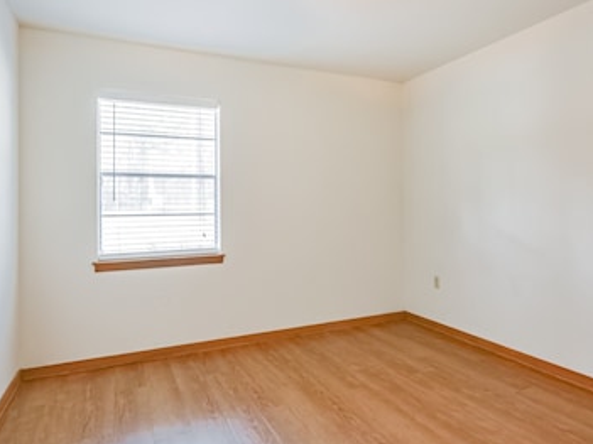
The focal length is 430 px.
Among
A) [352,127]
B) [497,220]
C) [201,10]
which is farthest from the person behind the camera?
[352,127]

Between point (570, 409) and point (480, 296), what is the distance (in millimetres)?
1168

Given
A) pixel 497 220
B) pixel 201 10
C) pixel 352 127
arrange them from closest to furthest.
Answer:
pixel 201 10 < pixel 497 220 < pixel 352 127

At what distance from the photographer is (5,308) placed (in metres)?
2.85

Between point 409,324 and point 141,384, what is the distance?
2.51 meters

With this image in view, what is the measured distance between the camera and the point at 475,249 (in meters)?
3.52

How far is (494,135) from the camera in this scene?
329 centimetres

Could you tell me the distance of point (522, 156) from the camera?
304 cm

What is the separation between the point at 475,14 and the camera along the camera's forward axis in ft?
8.90

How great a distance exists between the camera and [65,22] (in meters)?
3.05

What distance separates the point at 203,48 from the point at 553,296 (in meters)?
3.24

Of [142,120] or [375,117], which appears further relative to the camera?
[375,117]

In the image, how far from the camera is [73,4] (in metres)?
2.75

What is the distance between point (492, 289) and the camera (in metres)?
3.36

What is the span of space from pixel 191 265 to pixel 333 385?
1.52 meters

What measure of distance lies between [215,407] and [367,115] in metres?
2.95

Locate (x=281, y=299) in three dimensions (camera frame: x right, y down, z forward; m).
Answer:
(-0.11, 0.69, 3.97)

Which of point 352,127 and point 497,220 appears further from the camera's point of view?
point 352,127

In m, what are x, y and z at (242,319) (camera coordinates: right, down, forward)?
(-0.44, 0.83, 3.83)

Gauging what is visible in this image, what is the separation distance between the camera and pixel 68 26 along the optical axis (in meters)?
3.11

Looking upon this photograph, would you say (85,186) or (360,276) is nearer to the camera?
(85,186)

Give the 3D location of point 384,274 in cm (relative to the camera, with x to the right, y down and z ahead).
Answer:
(93, 53, 439)

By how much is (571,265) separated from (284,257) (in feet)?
7.62
